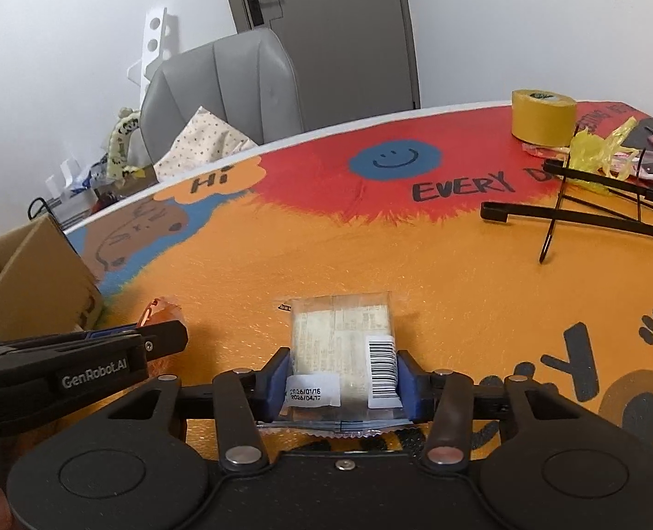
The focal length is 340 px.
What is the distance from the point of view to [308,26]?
4.730 ft

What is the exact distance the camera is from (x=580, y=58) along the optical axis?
53.4cm

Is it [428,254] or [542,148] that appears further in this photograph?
[542,148]

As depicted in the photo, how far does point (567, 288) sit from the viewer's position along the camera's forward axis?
17.9cm

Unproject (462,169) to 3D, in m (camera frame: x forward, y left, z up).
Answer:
(0.300, -0.127, 0.092)

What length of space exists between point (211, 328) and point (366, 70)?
181.4 centimetres

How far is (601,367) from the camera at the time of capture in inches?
5.36

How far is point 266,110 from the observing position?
0.847m

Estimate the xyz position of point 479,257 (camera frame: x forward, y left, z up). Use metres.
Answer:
(0.215, -0.102, 0.005)

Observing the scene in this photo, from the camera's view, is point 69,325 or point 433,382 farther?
point 69,325

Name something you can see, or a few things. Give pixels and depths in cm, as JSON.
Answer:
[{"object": "packet", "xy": [343, 347], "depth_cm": 13.7}, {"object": "door", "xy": [335, 38], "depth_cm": 150.6}]

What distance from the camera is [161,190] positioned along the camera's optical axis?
42.3cm

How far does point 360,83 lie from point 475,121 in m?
1.535

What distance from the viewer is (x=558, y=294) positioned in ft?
0.584

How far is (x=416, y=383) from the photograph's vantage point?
98mm

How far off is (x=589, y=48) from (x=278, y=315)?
33.84 inches

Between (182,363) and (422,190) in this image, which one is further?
(422,190)

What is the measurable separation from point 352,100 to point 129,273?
174.8 centimetres
